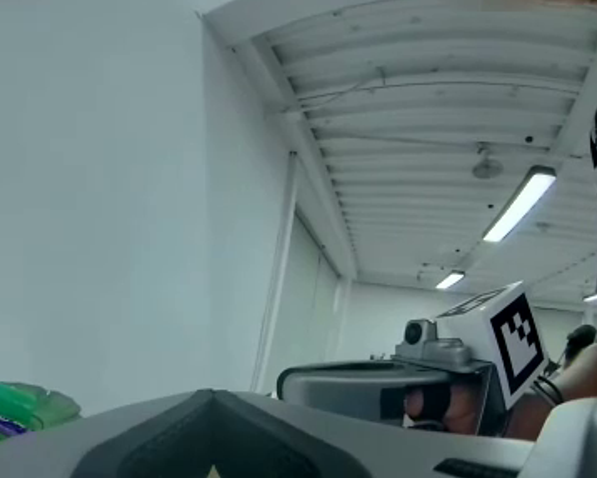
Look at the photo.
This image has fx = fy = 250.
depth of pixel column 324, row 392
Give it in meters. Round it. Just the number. 0.14
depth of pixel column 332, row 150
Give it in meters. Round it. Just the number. 2.26
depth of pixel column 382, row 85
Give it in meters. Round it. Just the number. 1.52
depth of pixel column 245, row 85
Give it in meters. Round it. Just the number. 1.30
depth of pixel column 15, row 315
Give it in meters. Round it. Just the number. 0.30
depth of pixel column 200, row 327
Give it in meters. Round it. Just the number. 0.95
